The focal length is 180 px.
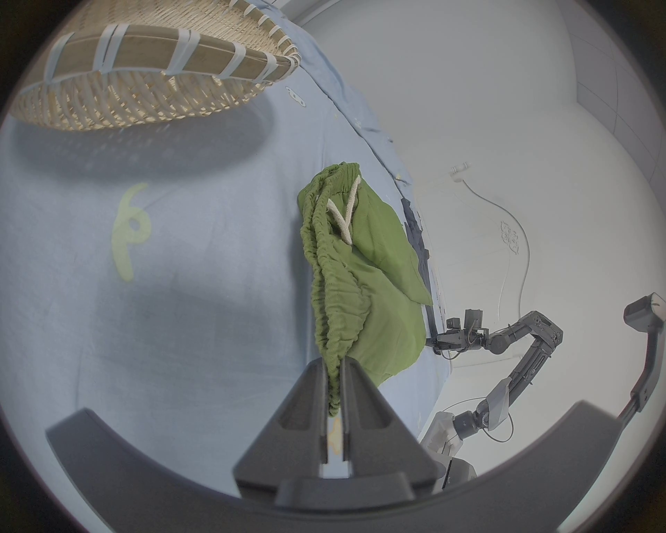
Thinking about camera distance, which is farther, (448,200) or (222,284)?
(448,200)

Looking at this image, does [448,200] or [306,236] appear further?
[448,200]

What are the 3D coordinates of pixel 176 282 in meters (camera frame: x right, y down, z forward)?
(-0.082, 0.009, 0.076)

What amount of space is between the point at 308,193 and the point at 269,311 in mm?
104

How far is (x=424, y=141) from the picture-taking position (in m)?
1.47

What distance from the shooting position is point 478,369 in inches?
27.66

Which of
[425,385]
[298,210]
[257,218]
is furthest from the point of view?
[425,385]

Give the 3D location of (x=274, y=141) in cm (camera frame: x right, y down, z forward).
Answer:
(-6.4, -13.9, 17.0)

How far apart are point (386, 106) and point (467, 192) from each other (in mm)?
988

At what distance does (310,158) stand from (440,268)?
1.11 meters

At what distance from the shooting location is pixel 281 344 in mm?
119

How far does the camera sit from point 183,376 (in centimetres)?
6.4

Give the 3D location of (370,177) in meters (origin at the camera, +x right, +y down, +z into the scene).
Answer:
(0.104, -0.245, 0.457)

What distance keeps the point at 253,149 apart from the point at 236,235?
0.309ft

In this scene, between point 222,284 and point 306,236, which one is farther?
point 306,236

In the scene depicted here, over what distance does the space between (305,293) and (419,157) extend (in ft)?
6.17

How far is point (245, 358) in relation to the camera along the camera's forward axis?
0.311 ft

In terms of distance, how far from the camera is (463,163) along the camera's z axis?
1.14m

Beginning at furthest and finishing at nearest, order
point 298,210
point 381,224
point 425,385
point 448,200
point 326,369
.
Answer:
point 448,200 > point 425,385 > point 381,224 > point 298,210 > point 326,369

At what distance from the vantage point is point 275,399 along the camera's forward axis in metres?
0.10

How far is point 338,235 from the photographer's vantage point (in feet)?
0.60

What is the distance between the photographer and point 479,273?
0.88 meters

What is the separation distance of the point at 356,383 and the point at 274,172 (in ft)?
0.59
